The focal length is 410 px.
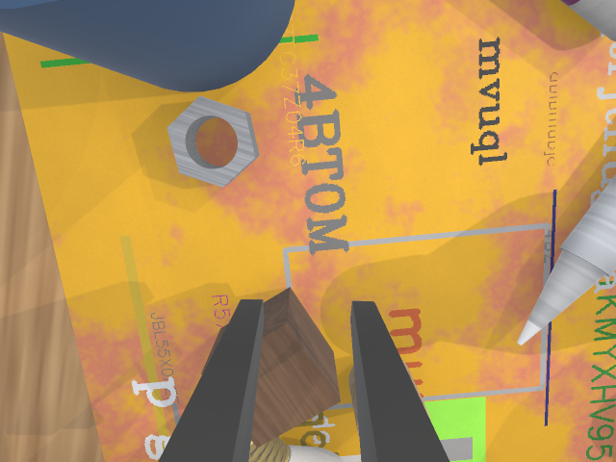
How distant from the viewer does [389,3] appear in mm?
138

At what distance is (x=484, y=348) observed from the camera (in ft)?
0.546

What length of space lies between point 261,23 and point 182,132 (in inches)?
1.78

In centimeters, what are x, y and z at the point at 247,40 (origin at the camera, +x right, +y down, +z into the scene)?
(-1.6, -4.9, 10.8)

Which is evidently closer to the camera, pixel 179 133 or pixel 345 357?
pixel 179 133

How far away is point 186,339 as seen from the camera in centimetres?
16.4

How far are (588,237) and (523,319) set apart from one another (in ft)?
0.133

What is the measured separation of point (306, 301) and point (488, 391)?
8.5cm

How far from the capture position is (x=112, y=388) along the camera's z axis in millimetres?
168

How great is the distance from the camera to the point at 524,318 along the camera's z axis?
164mm

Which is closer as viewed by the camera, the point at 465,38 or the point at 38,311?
the point at 465,38

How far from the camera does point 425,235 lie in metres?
0.156

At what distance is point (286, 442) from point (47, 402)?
0.099 m

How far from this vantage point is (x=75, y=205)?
152 millimetres

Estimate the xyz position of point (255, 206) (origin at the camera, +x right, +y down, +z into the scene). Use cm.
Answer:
(-1.9, -0.9, 15.3)

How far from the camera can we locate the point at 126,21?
6.3 centimetres
